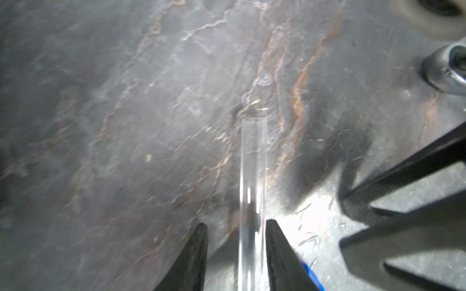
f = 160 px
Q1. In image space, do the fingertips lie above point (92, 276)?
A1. Yes.

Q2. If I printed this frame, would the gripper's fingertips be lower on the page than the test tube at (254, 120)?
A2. Yes.

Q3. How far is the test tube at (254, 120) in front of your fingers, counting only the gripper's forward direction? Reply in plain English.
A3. Close to 0.038 m.

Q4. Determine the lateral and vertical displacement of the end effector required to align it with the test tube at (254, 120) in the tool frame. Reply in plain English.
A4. Move 0.013 m to the right and 0.052 m up.

